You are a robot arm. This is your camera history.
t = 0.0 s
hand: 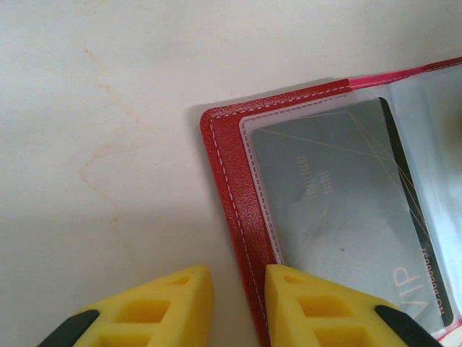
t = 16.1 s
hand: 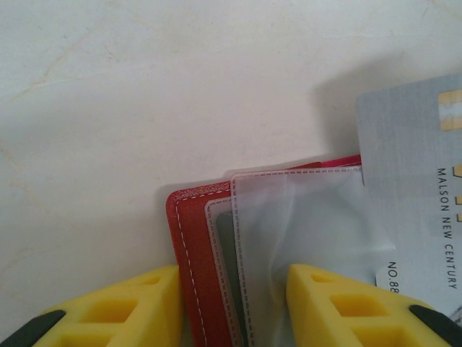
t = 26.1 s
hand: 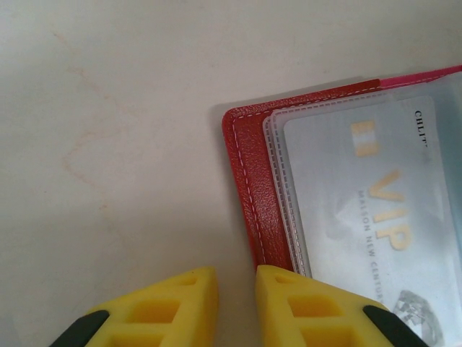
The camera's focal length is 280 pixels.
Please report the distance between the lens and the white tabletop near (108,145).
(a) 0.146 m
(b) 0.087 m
(b)
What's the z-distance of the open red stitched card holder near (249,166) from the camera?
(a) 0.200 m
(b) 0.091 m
(b)
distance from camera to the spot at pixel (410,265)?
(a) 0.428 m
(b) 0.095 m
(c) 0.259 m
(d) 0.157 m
(b)
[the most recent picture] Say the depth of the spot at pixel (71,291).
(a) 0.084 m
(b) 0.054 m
(a)
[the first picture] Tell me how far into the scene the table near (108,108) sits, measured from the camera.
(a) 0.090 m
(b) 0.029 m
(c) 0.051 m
(a)
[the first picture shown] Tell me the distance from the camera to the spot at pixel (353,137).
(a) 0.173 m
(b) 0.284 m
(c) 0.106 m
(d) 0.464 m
(c)
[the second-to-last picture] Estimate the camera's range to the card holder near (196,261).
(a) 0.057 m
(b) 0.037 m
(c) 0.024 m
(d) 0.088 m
(d)
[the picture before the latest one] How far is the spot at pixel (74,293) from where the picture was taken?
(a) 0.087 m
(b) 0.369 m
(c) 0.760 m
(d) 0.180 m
(a)
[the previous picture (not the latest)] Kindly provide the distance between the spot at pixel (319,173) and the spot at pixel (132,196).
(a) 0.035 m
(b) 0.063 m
(b)
